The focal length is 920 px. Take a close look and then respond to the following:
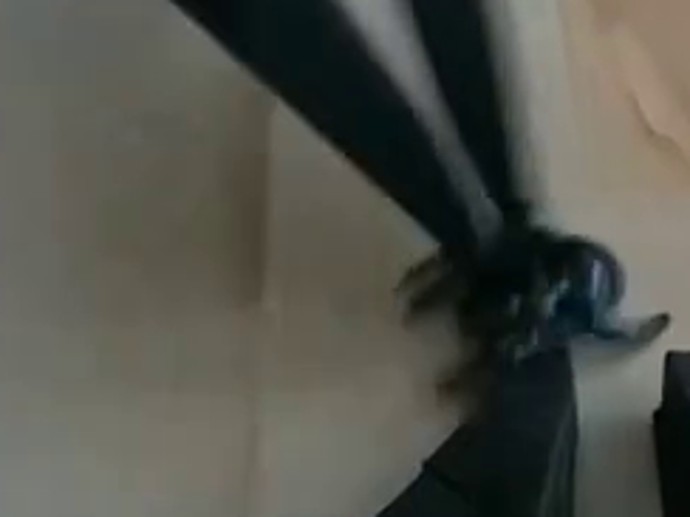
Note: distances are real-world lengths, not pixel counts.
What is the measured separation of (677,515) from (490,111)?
4.7cm

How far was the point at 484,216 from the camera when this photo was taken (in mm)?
99

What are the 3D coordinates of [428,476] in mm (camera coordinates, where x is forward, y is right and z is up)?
(74, 7, -17)

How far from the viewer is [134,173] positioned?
5.30 inches

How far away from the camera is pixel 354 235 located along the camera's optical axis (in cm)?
12.4

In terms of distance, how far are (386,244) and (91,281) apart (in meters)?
0.038

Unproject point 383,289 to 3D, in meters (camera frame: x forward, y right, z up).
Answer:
(0.120, 0.005, -0.004)

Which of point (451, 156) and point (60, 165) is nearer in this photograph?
point (451, 156)

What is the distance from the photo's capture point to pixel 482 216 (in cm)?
9.9

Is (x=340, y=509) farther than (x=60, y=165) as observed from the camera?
No

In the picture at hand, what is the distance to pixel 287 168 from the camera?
13.2 centimetres

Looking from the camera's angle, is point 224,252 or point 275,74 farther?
point 224,252

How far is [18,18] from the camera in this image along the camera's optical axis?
0.501ft

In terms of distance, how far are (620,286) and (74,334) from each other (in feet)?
0.225

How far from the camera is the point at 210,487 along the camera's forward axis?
4.37 inches

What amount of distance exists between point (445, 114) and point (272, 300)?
0.125ft

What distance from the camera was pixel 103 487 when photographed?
11.3 cm
